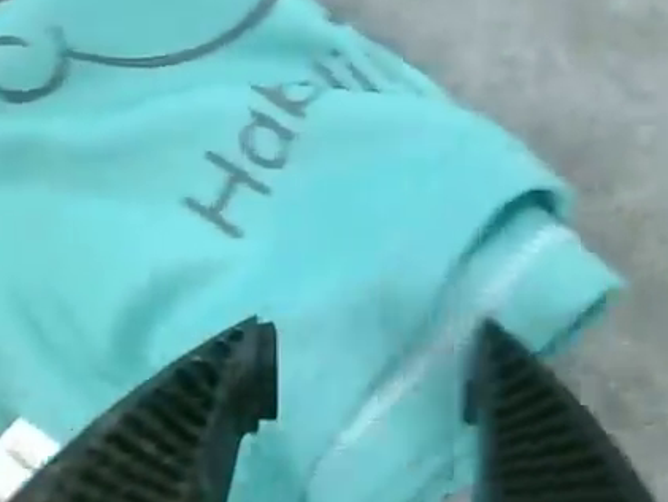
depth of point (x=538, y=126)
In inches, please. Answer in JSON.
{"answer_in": 7.6}

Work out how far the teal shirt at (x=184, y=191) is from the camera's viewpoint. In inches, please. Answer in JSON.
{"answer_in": 7.1}

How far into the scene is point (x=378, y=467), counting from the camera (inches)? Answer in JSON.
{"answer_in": 6.8}

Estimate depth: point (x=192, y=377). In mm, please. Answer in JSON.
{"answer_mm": 113}

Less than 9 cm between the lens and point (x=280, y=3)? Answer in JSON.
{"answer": false}

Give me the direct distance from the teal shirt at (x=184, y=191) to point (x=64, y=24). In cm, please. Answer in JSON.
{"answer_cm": 5.2}

